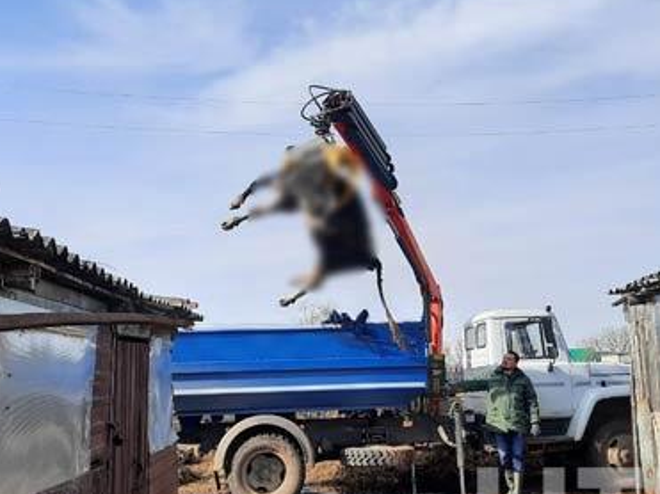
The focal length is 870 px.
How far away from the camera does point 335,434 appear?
454 inches

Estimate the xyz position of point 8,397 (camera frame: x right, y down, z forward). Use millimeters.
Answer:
(-1394, 657, 3905)

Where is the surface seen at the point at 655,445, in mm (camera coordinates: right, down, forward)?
(3698, 2257, 9547)

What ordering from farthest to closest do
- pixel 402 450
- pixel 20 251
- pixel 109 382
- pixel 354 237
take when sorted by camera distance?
pixel 402 450, pixel 354 237, pixel 109 382, pixel 20 251

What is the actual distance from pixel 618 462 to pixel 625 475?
215mm

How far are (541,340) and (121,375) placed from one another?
7610mm

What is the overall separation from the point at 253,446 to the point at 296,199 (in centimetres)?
538

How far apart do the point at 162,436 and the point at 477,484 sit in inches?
238

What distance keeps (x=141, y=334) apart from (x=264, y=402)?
196 inches

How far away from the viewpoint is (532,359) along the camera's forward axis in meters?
12.1

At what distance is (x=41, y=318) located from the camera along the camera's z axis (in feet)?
11.0

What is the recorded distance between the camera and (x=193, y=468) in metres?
14.9

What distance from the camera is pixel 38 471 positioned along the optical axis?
14.0ft

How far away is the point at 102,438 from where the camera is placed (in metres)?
5.57

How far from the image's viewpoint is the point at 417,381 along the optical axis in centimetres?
1133

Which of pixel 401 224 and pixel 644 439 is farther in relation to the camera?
pixel 401 224

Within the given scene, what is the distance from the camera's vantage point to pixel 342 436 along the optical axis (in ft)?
37.8

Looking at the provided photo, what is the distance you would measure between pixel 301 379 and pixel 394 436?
1465 mm

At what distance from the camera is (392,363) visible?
37.3ft

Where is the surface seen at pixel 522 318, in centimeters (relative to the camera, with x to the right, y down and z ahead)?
(278, 104, 1233)

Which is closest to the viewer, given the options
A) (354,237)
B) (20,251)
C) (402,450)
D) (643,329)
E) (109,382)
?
(20,251)

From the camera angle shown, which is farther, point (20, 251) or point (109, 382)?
point (109, 382)

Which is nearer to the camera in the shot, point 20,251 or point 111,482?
point 20,251
